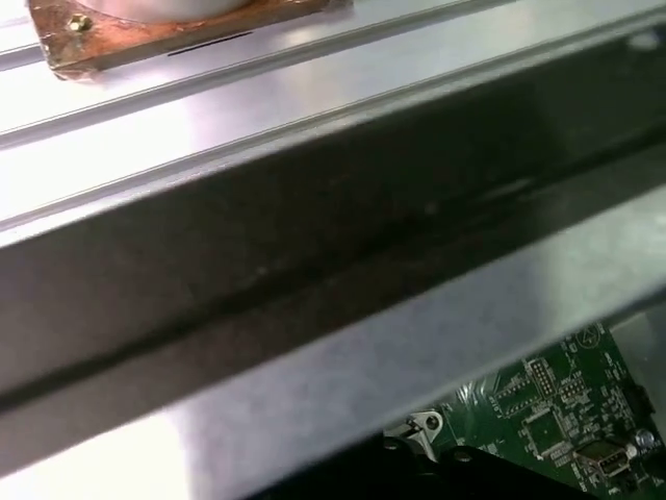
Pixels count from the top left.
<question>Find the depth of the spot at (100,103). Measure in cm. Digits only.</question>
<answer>19.6</answer>
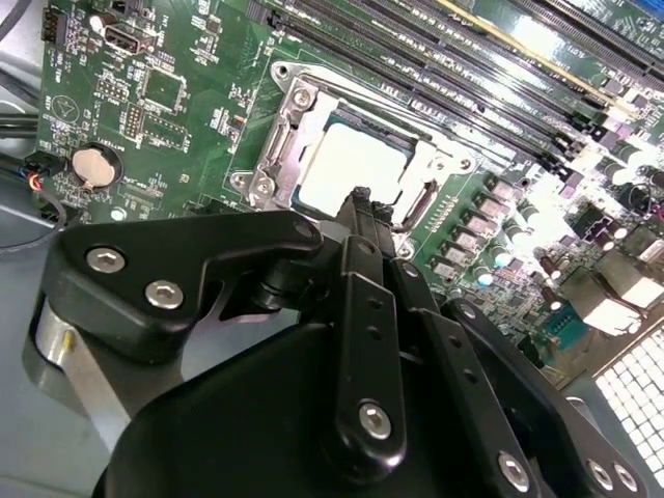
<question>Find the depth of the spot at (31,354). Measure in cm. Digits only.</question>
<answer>7.9</answer>
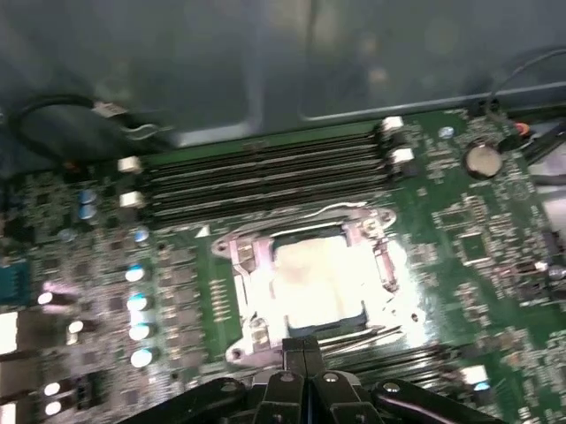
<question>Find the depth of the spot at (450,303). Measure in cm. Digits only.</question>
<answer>18.8</answer>
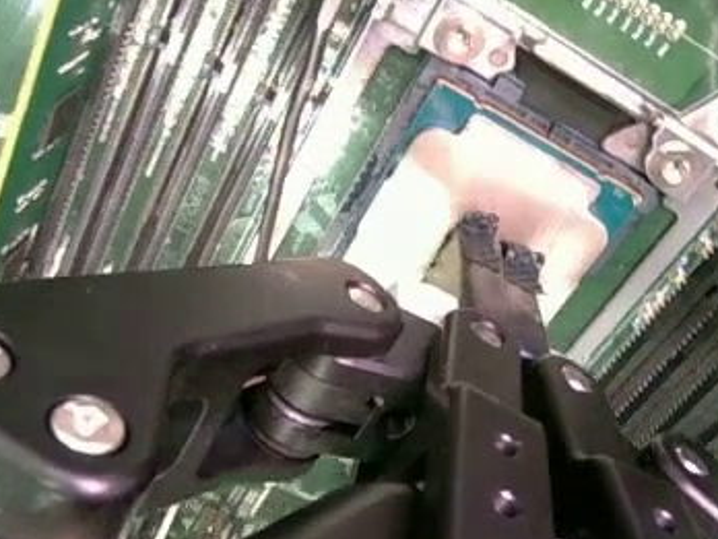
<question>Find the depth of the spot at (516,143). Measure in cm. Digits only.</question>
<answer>14.9</answer>
